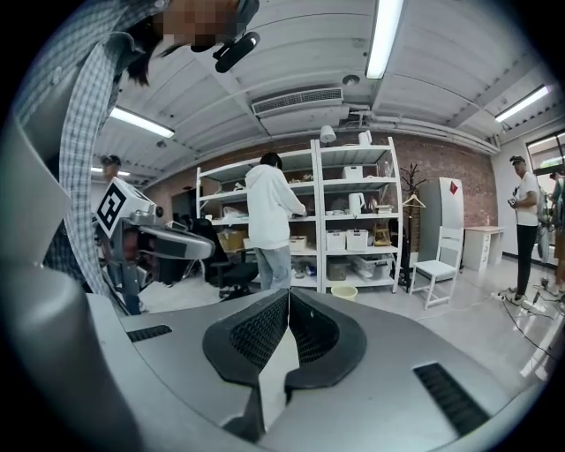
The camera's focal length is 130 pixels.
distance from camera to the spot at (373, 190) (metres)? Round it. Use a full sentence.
The spot at (373, 190) appears at a camera distance of 1.93 m.
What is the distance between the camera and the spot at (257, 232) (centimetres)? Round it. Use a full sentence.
The spot at (257, 232) has a depth from the camera of 106 cm.
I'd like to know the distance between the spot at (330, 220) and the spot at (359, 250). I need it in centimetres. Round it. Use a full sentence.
In the real scene, the spot at (330, 220) and the spot at (359, 250) are separated by 81 cm, point to point.
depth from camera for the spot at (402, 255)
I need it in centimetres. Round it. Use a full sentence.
Seen from the camera, the spot at (402, 255) lies at a depth of 138 cm.
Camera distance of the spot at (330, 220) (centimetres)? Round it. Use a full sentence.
The spot at (330, 220) appears at a camera distance of 215 cm.
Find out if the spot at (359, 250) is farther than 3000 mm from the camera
No
